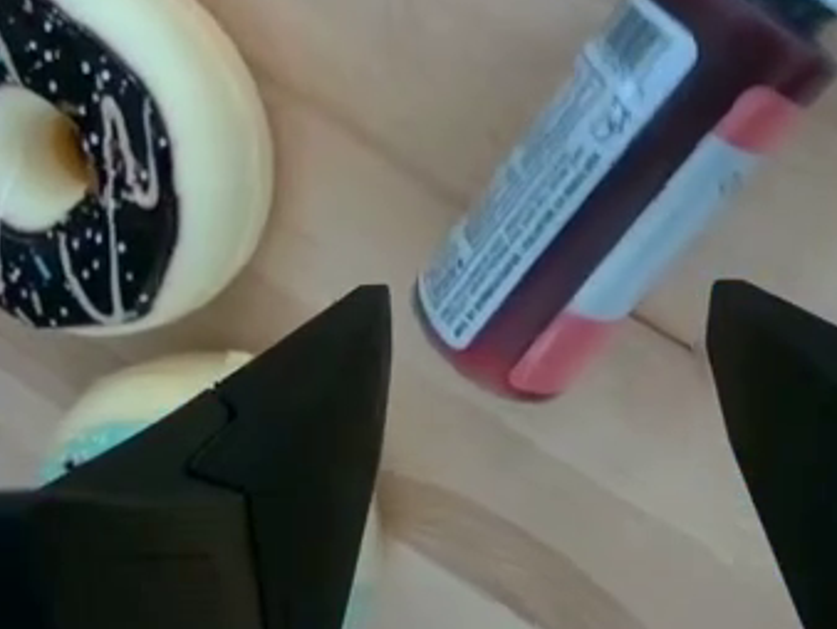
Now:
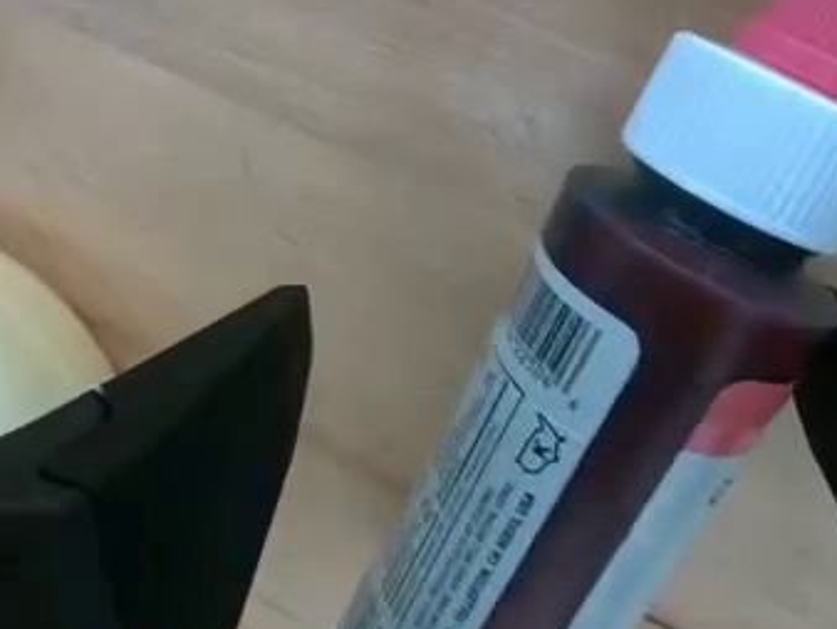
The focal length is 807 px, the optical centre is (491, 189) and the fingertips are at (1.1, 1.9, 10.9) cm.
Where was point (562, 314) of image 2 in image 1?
[642, 28]
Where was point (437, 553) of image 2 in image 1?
[514, 201]
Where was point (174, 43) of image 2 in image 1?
out of view
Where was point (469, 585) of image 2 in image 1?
[537, 222]
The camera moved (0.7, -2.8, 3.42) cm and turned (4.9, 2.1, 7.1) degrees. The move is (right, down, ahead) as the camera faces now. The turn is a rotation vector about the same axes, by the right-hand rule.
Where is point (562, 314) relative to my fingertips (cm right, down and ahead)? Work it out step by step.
Same point in image 1: (642, 28)
Lens distortion: small
Corrected for the turn = (642, 28) rotated by (-4.9, -2.1, -7.1) degrees = (593, 84)
Shift in y = 84 - 314 = -230 px
Pixels from centre = 84 - 189 = -105 px
Depth = (focal length * move down - pixels from centre * move ahead) / shift = (807 * (-2.8) - (-105) * 3.42) / (-230) = (-2259.6 - (-359.1)) / (-230) = -1900.5 / (-230) = 8.3 cm
Right of the camera = (x - centre x) * depth / focal length = (562 - 491) * 8.3 / 807 = 0.7 cm
Down from the camera = (y - centre y) * depth / focal length = (314 - 189) * 8.3 / 807 = 1.3 cm
From the fingertips = (right, down, depth) - fingertips = (0.7, 1.3, 8.3) - (1.1, 1.9, 10.9) = (-0.4, -0.6, -2.6) cm
Would the fingertips close on that exact spot? maybe
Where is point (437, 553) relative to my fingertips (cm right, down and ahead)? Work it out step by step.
Same point in image 1: (514, 201)
Lens distortion: small
Corrected for the turn = (514, 201) rotated by (-4.9, -2.1, -7.1) degrees = (490, 269)
Shift in y = 269 - 553 = -284 px
Pixels from centre = 269 - 189 = 80 px
Depth = (focal length * move down - pixels from centre * move ahead) / shift = (807 * (-2.8) - 80 * 3.42) / (-284) = (-2259.6 - 273.6) / (-284) = -2533.2 / (-284) = 8.9 cm
Right of the camera = (x - centre x) * depth / focal length = (437 - 491) * 8.9 / 807 = -0.6 cm
Down from the camera = (y - centre y) * depth / focal length = (553 - 189) * 8.9 / 807 = 4.0 cm
From the fingertips = (right, down, depth) - fingertips = (-0.6, 4.0, 8.9) - (1.1, 1.9, 10.9) = (-1.7, 2.1, -2.0) cm
Would the fingertips close on that exact spot? maybe
